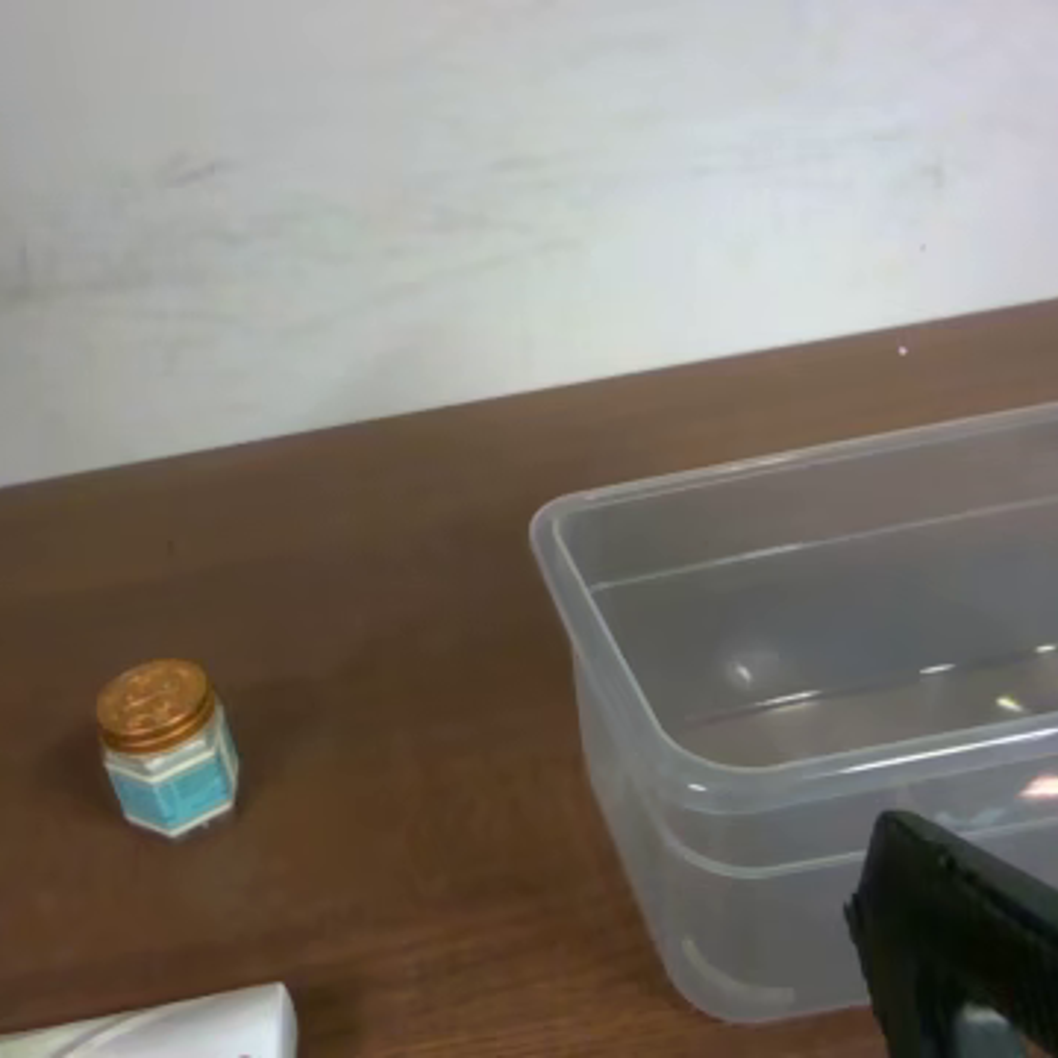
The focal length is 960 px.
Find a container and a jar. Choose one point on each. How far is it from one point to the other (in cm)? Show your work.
Container: pixel (927, 621), depth ~ 33.8 cm
Jar: pixel (171, 759), depth ~ 31.5 cm
Difference in the image plane ~ 26.7 cm
Depth difference = 33.8 - 31.5 = 2.3 cm
Total distance = sqrt(difference in the image plane**2 + depth difference**2) = sqrt(26.7**2 + 2.3**2) = 26.8 cm
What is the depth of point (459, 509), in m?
0.51
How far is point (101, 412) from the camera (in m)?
0.60
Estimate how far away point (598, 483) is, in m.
0.51
